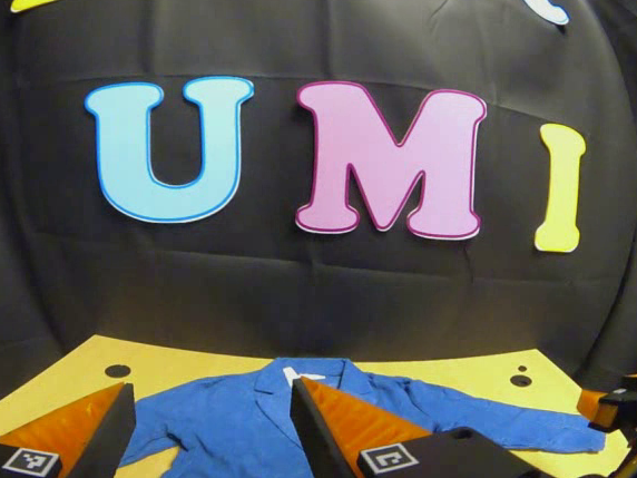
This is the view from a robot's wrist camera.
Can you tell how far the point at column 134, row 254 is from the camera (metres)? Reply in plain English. Around 0.645m.
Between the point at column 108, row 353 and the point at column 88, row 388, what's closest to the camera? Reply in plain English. That's the point at column 88, row 388.
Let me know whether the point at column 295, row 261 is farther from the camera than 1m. nope
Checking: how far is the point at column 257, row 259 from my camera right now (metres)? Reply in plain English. Around 0.661m.
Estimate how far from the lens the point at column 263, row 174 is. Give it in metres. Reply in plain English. 0.619m or so.
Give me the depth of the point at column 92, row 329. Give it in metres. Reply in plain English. About 0.703m from the camera.
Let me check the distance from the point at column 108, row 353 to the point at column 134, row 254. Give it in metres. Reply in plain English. Roughly 0.265m in a straight line.
